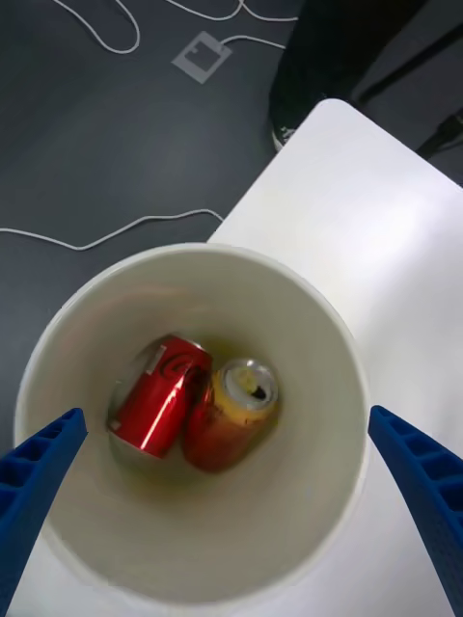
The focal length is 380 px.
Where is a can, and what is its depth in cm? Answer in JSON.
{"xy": [235, 403], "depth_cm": 31.9}
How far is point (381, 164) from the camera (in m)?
0.605
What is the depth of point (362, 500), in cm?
45.9
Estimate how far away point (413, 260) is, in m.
0.565
